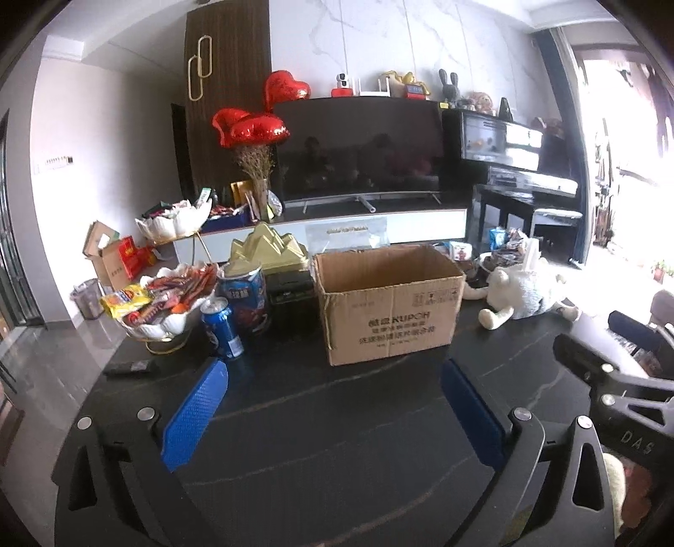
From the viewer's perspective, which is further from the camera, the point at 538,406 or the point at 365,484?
the point at 538,406

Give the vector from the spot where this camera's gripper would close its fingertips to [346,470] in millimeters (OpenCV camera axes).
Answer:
(17, 198, 137)

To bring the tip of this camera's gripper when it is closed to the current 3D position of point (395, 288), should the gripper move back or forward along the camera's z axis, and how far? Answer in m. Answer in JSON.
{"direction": "forward", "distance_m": 0.235}

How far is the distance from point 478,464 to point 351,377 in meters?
0.250

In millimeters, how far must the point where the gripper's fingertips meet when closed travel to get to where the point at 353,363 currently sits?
327

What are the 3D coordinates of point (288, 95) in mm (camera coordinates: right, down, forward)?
(-291, -1220, 1307)

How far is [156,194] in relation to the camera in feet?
8.398

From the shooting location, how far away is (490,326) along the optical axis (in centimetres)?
45.6

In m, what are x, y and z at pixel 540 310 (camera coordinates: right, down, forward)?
(0.489, 0.058, 0.466)

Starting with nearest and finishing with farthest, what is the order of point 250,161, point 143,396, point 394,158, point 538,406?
point 538,406, point 143,396, point 250,161, point 394,158

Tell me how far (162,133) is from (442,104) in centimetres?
339.2

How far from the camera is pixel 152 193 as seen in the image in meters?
2.470

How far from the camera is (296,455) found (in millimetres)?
290

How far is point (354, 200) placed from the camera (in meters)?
1.766

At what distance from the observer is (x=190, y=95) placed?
4.040 ft

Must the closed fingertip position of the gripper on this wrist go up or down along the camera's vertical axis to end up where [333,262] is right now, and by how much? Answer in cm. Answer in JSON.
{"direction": "up", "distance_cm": 7.9}

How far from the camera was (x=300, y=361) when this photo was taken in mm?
450

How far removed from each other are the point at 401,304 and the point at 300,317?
23.9 cm

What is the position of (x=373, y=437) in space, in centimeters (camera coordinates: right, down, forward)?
(5.4, 20.7, 30.8)

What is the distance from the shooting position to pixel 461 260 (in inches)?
24.39

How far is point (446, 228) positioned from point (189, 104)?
2031 mm

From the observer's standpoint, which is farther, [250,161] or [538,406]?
[250,161]

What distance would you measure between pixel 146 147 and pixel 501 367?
3.652m

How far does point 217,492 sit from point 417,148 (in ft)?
6.495

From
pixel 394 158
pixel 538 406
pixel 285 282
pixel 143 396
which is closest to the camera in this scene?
pixel 538 406

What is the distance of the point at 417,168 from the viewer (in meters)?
1.661

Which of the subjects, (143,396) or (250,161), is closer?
(143,396)
